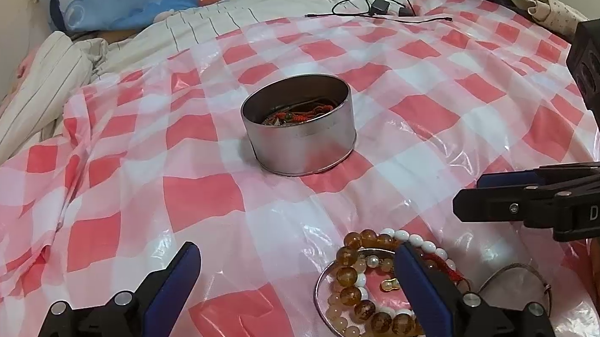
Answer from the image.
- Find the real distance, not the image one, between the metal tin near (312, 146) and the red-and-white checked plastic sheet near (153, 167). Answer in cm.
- 14.2 cm
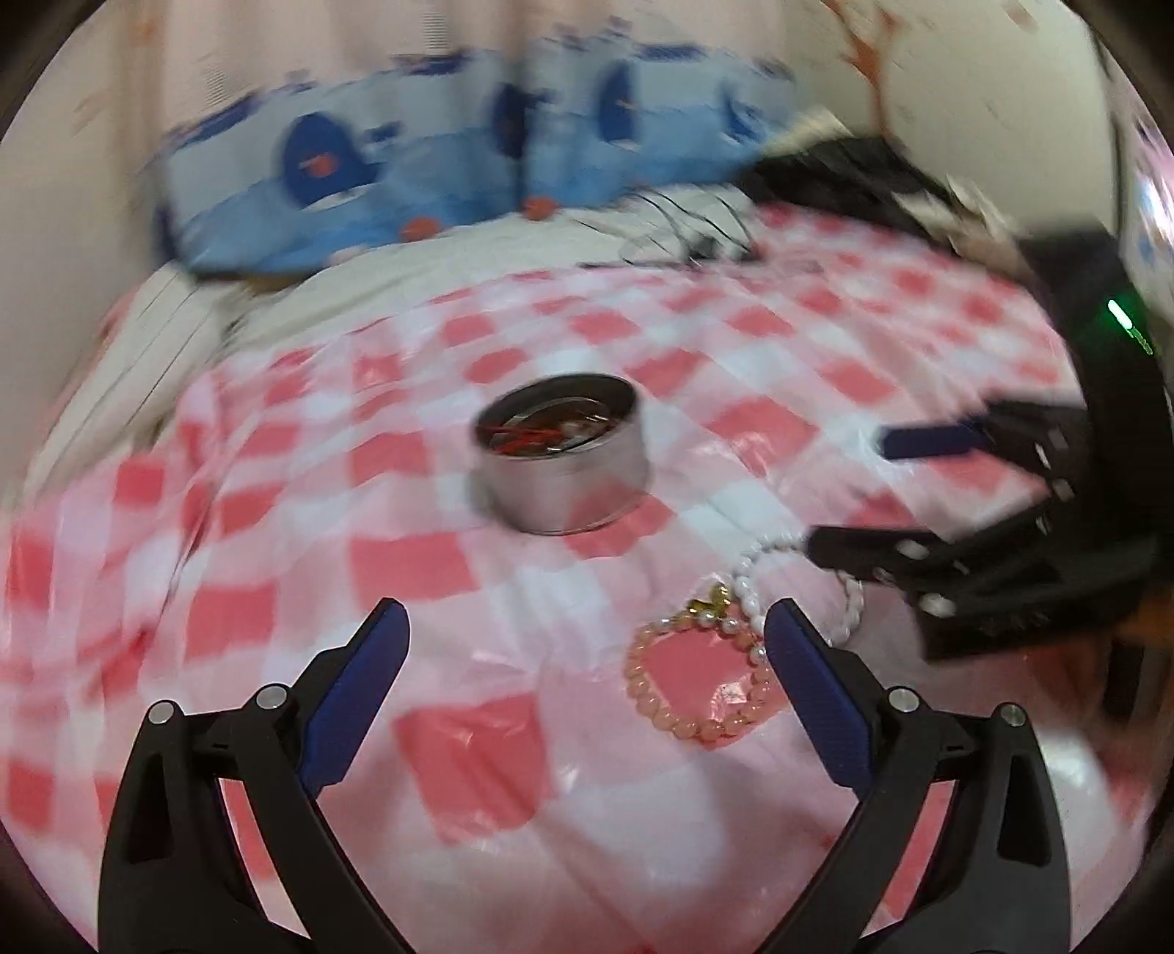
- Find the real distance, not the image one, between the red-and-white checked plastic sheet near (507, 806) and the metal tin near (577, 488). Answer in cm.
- 15.0 cm
